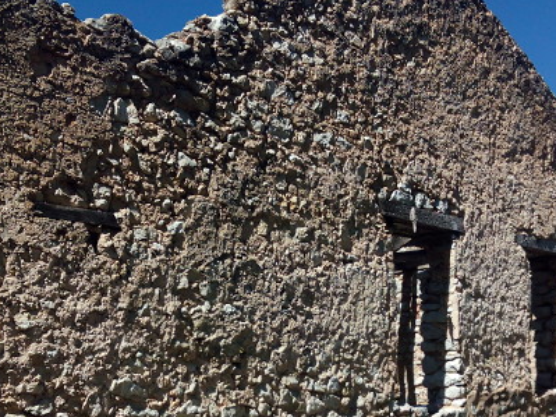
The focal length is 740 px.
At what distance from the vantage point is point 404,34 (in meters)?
8.11

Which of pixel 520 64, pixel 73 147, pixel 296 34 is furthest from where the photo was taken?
pixel 520 64

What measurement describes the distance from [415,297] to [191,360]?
4.86 m

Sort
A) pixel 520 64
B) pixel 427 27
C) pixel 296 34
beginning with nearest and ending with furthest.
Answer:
pixel 296 34 < pixel 427 27 < pixel 520 64

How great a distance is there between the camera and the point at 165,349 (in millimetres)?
5189

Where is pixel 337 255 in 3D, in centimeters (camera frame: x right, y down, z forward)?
(55, 44, 674)

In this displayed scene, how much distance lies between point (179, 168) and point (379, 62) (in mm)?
3053

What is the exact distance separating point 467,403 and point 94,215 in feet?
16.7

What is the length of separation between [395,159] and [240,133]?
86.2 inches

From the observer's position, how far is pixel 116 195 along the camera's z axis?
5122 mm

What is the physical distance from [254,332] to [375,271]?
1.72 m

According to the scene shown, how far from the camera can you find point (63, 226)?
4.79 m

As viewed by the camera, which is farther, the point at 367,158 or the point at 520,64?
the point at 520,64

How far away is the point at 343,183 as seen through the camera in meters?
6.93

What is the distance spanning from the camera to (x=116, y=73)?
5.28 meters

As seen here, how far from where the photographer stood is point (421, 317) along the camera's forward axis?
841 cm

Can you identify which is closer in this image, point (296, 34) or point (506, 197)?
point (296, 34)

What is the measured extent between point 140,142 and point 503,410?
584 cm

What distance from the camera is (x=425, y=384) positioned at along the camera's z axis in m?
8.18

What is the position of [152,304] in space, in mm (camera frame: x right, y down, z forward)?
(-882, 678, 5161)

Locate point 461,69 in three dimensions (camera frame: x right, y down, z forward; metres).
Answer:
(2.18, -1.64, 8.93)

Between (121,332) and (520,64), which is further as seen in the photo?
(520,64)

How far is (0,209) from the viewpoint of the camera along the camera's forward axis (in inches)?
178
